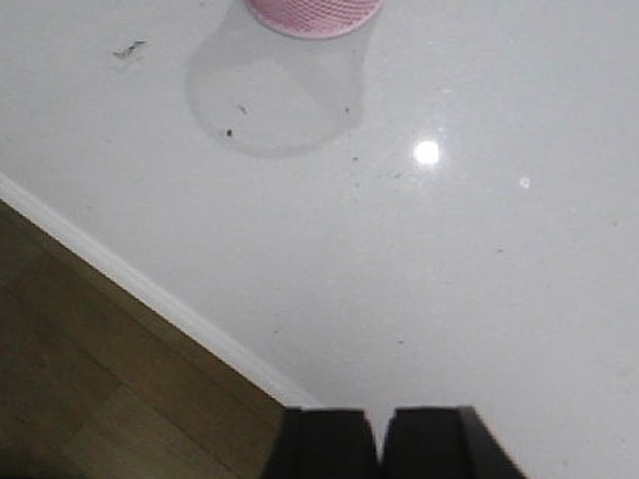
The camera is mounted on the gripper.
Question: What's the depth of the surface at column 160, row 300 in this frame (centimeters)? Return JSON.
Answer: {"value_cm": 35.0}

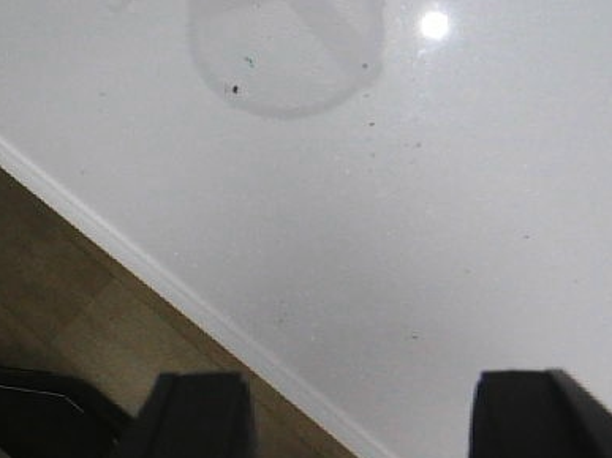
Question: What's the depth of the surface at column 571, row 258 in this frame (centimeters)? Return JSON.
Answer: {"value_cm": 33.9}

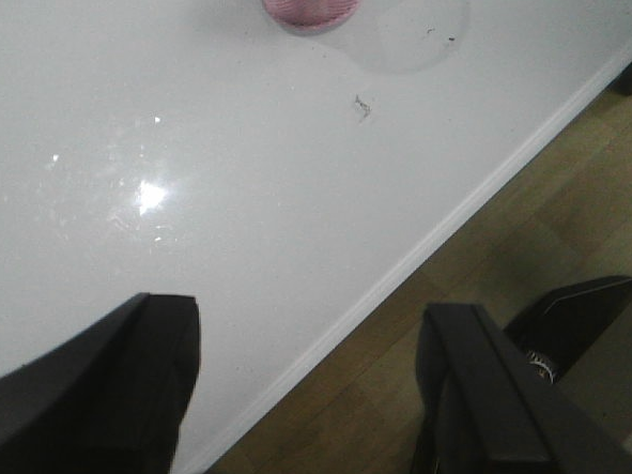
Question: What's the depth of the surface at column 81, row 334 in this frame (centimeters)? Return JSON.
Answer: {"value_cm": 9.2}

